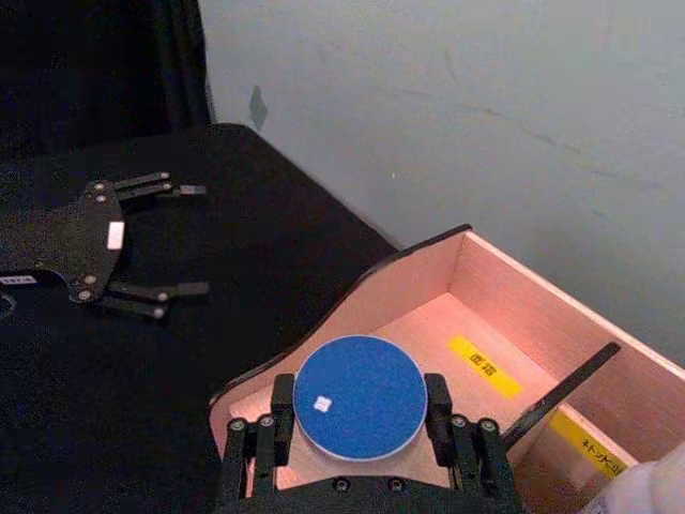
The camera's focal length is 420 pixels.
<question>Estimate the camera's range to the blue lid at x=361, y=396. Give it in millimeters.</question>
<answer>148mm</answer>
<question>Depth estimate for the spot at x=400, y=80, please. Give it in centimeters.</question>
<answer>39.9cm</answer>
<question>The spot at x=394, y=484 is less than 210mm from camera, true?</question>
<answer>yep</answer>
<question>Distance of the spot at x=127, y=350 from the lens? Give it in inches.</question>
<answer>14.0in</answer>
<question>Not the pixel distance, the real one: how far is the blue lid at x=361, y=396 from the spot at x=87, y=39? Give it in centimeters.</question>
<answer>79.1cm</answer>
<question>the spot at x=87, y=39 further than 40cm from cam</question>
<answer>yep</answer>
